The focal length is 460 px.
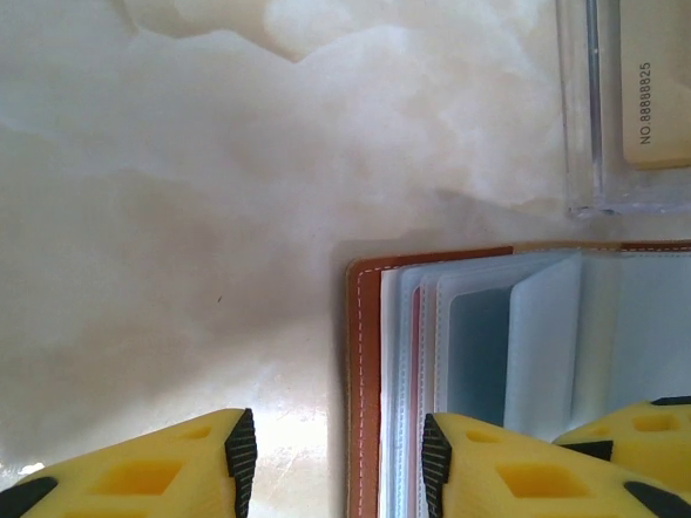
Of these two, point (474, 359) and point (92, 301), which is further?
point (474, 359)

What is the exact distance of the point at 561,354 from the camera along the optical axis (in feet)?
0.477

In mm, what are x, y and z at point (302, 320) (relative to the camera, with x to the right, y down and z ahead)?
(-11, 16, 117)

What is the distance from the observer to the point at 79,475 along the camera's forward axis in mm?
63

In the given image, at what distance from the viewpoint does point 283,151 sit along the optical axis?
109 mm

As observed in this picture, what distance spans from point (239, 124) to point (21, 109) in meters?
0.042

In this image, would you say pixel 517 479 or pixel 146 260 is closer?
pixel 517 479

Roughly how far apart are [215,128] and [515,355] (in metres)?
0.099

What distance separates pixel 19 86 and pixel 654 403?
6.81 inches

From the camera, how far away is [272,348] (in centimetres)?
11.5

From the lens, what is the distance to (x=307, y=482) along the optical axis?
0.410 feet

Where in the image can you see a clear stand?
[578, 97]

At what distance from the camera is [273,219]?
11.1 centimetres

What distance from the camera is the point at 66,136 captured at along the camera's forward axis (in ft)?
0.291

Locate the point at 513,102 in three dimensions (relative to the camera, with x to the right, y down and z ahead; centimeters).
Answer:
(5.1, -4.7, 14.0)

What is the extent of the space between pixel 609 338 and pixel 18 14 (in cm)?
17.6

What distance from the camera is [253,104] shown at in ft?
0.343

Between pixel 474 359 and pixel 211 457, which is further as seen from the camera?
pixel 474 359
